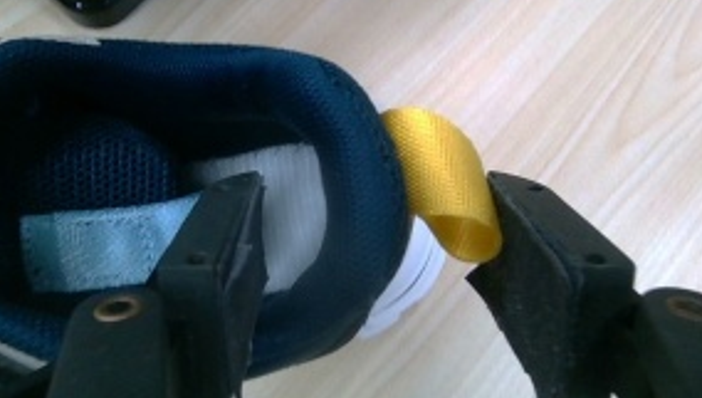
### How far is the spot at <164, 23> from me, looking through this camera, in inches? No need to be exact.
7 inches.

### Depth to the spot at <231, 137>, please. Use inches. No need to be exact.
5 inches.

### Tell me how far into the scene the spot at <473, 389> sits, measured from the camera. Use inches. No need to be exact.
7 inches.

### Is the spot at <105, 194> nearer to the point the photo was taken from than the spot at <307, 6>? Answer yes or no.
Yes.

### Please estimate how far the spot at <307, 6> lies from the spot at <473, 389>. Use inches. No need to be exact.
6 inches.

### Does the spot at <661, 354> sit beyond the 1 inch mark from the camera? Answer yes or no.
Yes.

